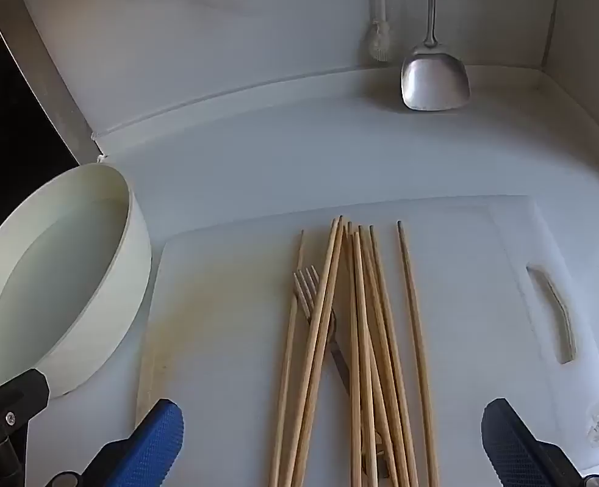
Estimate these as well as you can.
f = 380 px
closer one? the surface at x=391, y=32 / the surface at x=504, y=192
The surface at x=504, y=192
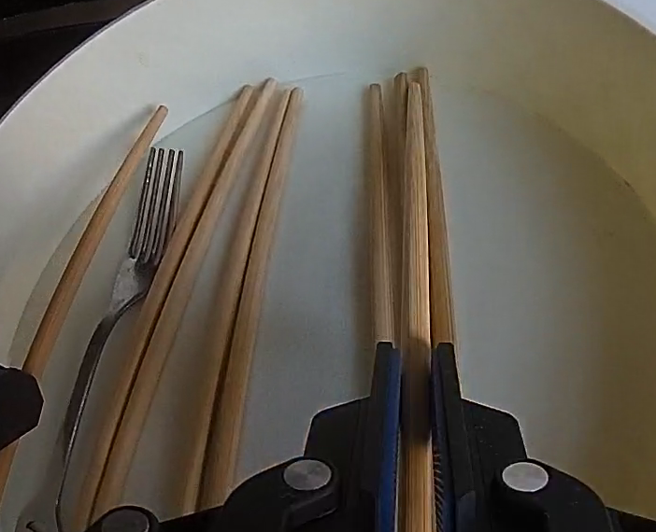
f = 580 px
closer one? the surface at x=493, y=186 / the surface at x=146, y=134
The surface at x=493, y=186
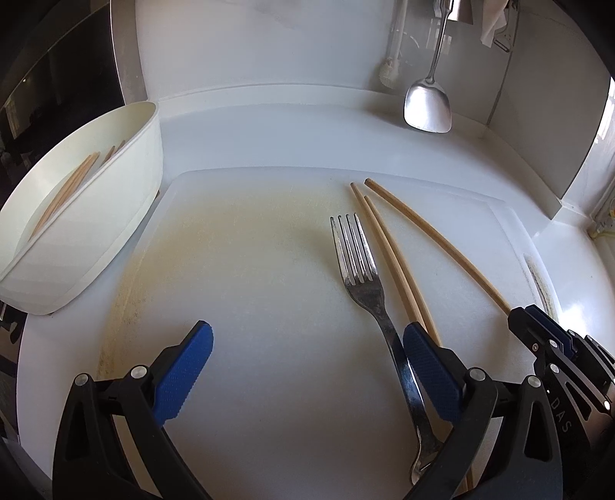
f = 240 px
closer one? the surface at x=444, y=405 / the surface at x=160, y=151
The surface at x=444, y=405
